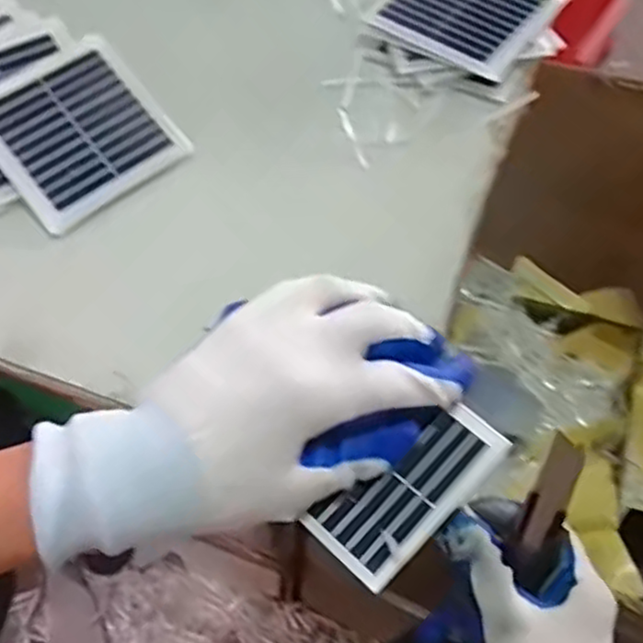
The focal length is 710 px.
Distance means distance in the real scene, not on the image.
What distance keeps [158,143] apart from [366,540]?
0.818 ft

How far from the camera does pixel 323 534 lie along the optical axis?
0.297 m

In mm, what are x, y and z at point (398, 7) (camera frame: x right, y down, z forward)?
(48, -197, 463)

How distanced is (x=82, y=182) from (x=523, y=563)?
30.6 cm

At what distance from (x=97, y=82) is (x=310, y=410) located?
0.260 m

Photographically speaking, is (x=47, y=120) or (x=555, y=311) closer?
(x=47, y=120)

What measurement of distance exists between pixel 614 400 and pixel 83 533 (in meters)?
0.778

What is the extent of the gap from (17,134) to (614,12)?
143.3 cm

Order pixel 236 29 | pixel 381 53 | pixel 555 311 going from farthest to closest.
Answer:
pixel 555 311
pixel 236 29
pixel 381 53

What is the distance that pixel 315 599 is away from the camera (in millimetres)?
957

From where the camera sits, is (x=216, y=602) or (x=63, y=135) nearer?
(x=63, y=135)

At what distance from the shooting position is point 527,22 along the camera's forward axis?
456 mm

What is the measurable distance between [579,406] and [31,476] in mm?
746

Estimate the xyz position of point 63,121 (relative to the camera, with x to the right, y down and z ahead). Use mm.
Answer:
(-148, -115, 402)

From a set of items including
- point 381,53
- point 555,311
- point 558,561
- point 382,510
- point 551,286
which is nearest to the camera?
point 382,510

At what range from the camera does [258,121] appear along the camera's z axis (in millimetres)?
680

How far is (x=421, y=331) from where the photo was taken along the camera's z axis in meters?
0.318

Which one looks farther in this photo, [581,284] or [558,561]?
[581,284]

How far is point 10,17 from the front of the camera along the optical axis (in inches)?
16.58

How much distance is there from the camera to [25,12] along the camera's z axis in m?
0.426

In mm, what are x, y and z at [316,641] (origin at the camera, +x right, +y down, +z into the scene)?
(-6, 426, 925)

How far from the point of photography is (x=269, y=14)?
0.647 meters

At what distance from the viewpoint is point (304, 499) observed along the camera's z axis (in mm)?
284
